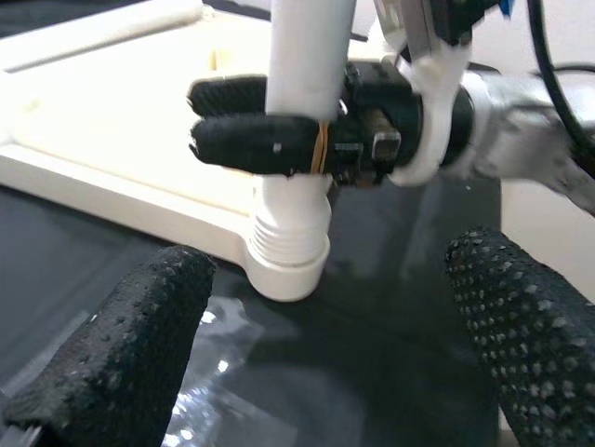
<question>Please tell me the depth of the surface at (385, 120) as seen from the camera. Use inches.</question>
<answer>7.3 inches</answer>
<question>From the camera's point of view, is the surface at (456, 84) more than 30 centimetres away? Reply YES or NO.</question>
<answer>NO</answer>
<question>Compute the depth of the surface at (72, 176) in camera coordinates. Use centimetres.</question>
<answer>30.0 centimetres</answer>
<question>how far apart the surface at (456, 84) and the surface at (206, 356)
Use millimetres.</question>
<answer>204 millimetres</answer>
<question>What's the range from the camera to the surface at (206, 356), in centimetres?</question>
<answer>22.9 centimetres</answer>
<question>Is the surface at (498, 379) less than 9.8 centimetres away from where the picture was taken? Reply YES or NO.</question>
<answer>YES</answer>
